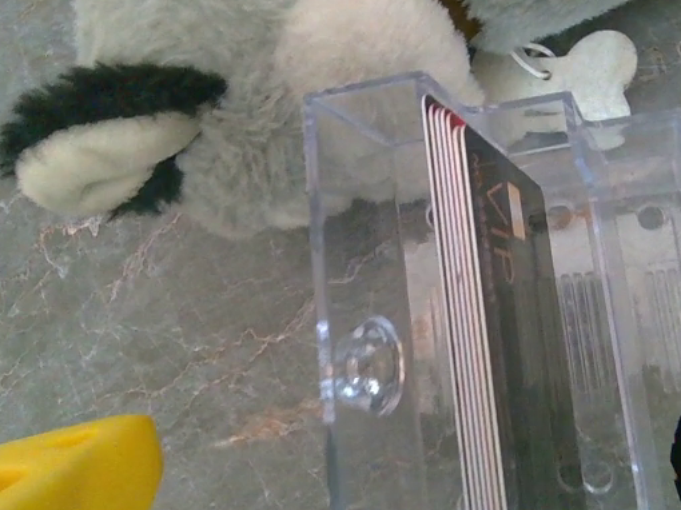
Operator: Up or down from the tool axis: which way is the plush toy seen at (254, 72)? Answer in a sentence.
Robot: In gripper coordinates, pointing straight at the plush toy seen at (254, 72) requires the gripper to move up.
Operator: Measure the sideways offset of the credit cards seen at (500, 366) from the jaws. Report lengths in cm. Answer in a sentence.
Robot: Compared with the fingertips, the credit cards seen at (500, 366) sits off to the side by 1.4 cm to the right.
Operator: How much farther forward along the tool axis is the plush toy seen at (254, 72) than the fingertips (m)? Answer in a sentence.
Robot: The forward offset of the plush toy seen at (254, 72) from the gripper's fingertips along the tool axis is 0.049 m.
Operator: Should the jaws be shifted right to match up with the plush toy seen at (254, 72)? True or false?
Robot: false
